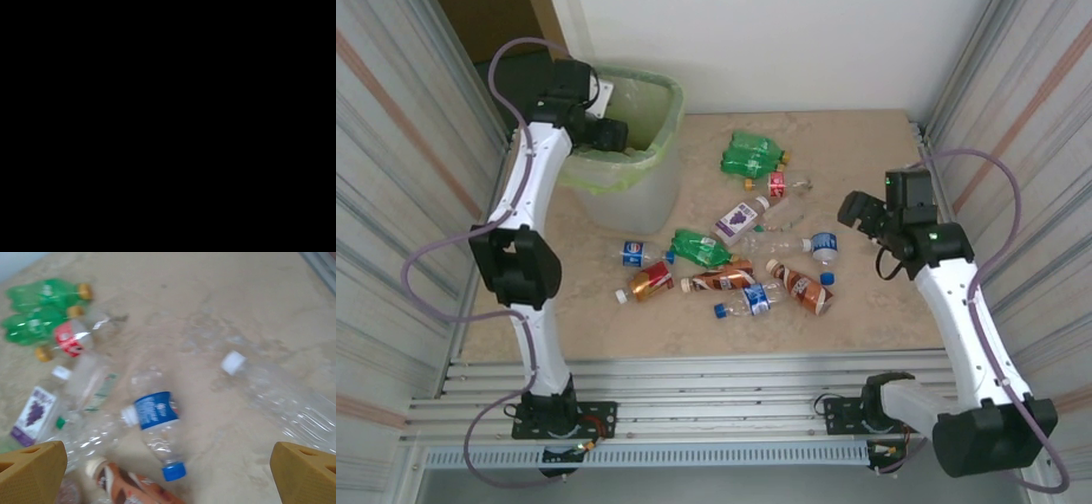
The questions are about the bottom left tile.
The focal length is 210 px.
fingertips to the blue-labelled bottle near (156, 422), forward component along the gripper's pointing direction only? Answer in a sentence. For the fingertips to be even with the blue-labelled bottle near (156, 422), the arm must advance 14.5cm.
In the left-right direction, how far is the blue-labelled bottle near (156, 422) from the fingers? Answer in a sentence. The side-to-side move that centers the gripper on the blue-labelled bottle near (156, 422) is 1.6cm left.
